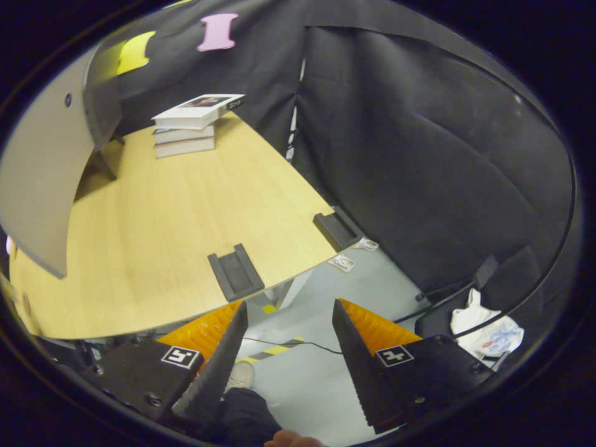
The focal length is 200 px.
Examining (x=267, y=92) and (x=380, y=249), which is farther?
(x=380, y=249)

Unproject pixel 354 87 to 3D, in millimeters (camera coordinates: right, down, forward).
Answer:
(251, -657, 646)

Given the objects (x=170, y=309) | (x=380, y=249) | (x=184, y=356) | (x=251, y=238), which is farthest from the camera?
(x=380, y=249)

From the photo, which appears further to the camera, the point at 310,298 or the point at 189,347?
the point at 310,298

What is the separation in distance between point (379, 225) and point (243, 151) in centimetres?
88.7

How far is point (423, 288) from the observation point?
3.521 feet

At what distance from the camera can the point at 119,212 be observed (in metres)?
0.280

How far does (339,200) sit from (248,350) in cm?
108.8

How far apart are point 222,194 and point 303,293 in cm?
87.3

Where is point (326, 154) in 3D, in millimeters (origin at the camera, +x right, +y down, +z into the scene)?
(159, -428, 1040)

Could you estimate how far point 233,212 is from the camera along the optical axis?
33.1 centimetres

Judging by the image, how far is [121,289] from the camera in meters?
0.199

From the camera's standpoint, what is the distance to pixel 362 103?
26.73 inches

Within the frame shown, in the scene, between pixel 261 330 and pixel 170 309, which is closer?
pixel 170 309

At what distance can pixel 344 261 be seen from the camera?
3.976ft

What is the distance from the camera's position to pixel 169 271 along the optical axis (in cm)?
24.1

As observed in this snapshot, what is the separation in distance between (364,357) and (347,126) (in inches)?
38.23

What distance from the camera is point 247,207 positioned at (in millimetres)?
343

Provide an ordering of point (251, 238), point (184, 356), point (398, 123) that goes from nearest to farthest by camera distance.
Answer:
point (184, 356)
point (251, 238)
point (398, 123)

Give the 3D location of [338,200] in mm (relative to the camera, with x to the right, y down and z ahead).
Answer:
(248, -163, 1212)

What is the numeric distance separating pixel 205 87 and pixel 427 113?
0.888 metres

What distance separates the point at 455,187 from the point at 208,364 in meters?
0.897

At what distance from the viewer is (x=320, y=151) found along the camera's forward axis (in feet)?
3.468
